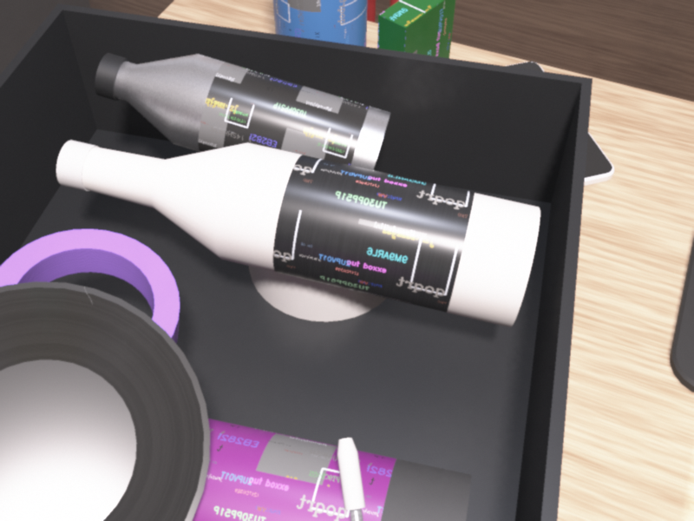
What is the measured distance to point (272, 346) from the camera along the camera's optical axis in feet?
1.920

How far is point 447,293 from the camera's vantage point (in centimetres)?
50.5

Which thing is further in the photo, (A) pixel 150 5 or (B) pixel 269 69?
(A) pixel 150 5

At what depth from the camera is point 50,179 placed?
0.671 metres

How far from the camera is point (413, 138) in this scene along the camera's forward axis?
658mm

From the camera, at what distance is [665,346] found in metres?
0.589

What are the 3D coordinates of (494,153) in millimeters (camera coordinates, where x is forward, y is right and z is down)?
(650, 112, -81)

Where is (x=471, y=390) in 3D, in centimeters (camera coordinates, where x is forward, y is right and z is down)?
(56.2, 8.2, 8.5)

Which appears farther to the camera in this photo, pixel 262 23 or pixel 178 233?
pixel 262 23

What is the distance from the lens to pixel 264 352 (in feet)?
1.911

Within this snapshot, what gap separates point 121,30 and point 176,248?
17.0 cm

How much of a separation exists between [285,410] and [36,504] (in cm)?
18.0

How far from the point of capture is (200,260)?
63.6cm

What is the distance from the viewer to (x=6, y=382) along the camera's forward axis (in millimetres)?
425

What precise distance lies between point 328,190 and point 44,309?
0.174 m

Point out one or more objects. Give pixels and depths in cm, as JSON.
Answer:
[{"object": "bottle", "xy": [331, 222], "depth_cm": 50.2}]

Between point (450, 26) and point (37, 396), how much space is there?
0.485 metres

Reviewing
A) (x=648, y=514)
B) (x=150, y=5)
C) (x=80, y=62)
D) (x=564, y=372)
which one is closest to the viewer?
(x=564, y=372)
